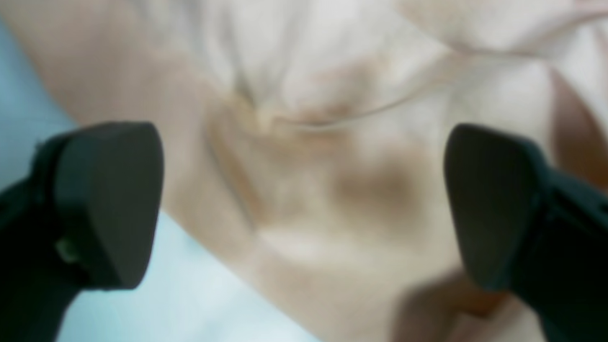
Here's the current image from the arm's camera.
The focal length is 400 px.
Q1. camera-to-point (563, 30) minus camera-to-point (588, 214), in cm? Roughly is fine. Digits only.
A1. 13

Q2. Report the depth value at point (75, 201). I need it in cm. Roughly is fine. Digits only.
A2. 6

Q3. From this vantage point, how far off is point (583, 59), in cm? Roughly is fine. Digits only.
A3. 19

